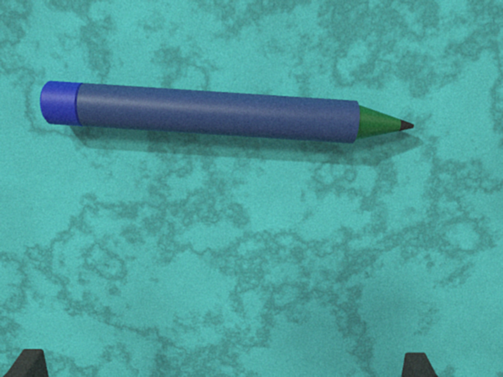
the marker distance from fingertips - 90 millimeters
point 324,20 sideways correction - right: 36 millimeters
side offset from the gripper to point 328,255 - right: 44 millimeters
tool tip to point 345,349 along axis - 82 millimeters
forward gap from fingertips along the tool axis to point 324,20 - 81 millimeters
